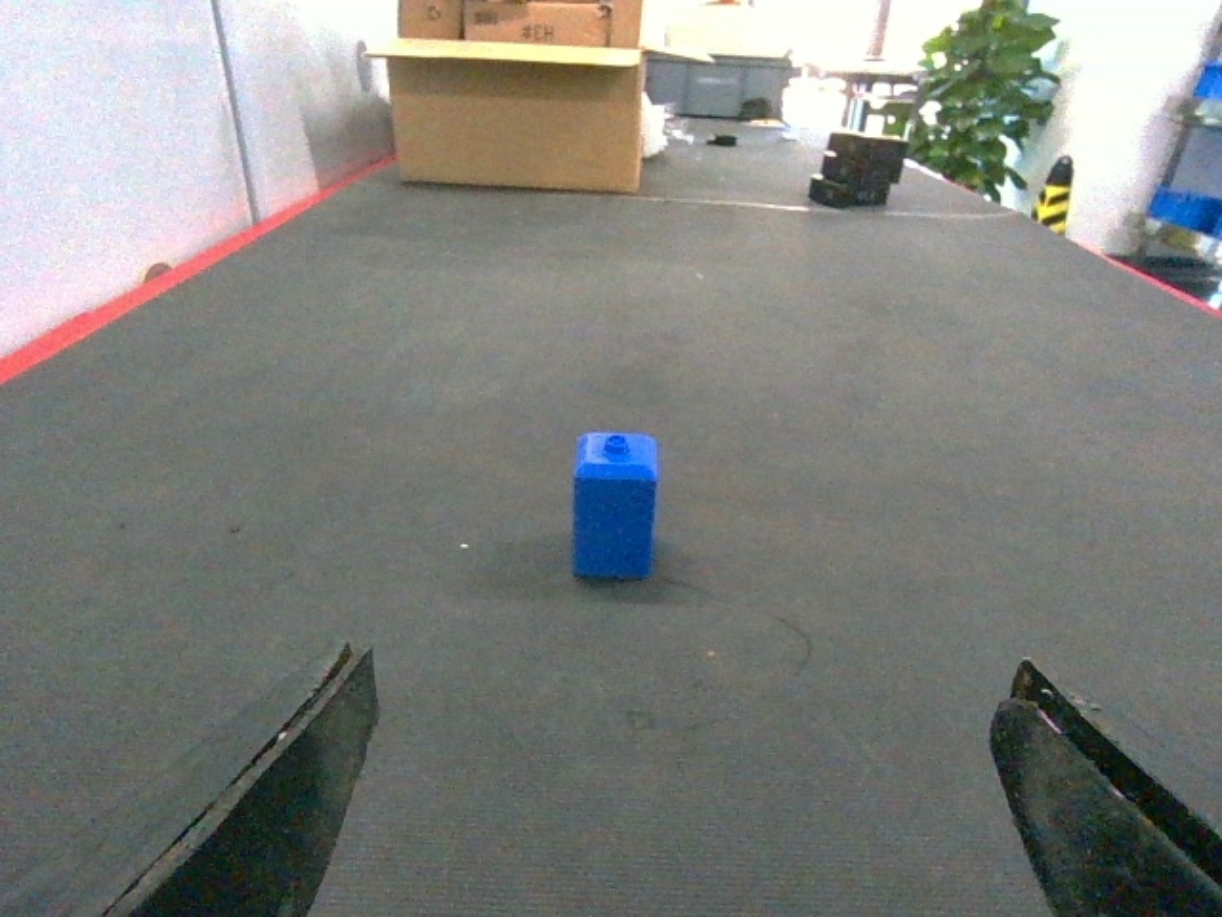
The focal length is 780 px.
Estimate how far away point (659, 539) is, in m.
0.488
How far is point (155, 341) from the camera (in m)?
0.759
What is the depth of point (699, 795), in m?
0.330
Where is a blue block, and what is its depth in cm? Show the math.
Position in the image: (617, 463)
Opposite edges: (612, 578), (618, 435)
Apparent size = sqrt((618 - 612)^2 + (578 - 435)^2) = 143 px
Real size: about 8.3 cm
Distance from the camera = focal length * real size / apparent size = 780 * 8.3 / 143 = 45.3 cm
